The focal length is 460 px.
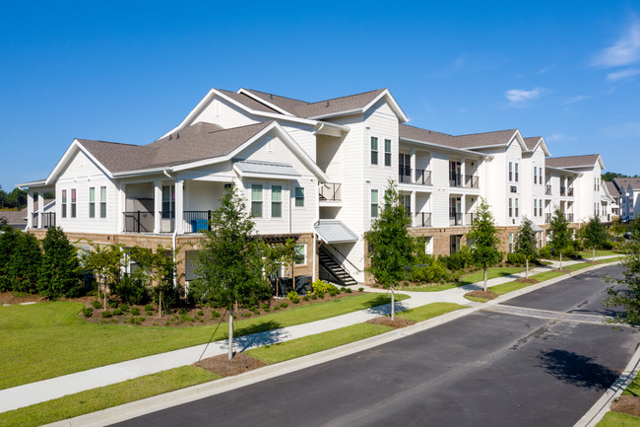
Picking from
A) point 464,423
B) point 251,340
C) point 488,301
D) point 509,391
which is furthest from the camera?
point 488,301

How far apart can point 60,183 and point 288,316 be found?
62.5 ft

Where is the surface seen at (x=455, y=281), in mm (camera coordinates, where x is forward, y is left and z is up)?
(31016, -9098, -4566)

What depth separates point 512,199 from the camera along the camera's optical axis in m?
44.6

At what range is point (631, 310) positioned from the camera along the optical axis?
10758mm

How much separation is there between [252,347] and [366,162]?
17.1 m

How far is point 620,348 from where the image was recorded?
15.7 meters

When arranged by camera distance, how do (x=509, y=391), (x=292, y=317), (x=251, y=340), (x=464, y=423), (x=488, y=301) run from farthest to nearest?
(x=488, y=301) → (x=292, y=317) → (x=251, y=340) → (x=509, y=391) → (x=464, y=423)

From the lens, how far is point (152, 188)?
2600cm

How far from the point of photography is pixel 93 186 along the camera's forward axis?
26.6 metres

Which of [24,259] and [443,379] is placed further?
[24,259]

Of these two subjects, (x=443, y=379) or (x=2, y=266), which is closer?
(x=443, y=379)

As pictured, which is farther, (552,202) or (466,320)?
(552,202)

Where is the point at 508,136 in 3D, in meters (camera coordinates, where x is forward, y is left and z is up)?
(42.59, -17.40, 7.09)

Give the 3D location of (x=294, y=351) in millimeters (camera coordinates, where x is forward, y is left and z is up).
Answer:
(14461, 787, -4319)

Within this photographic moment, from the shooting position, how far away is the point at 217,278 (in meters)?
13.3

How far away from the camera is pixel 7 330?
1711cm

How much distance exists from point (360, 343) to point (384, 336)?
4.85ft

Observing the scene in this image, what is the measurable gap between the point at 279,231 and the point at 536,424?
55.4 ft

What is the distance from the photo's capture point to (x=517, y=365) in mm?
13844

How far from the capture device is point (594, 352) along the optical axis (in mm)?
15258

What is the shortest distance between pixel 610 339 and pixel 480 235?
32.7 feet

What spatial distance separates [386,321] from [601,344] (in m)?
7.63
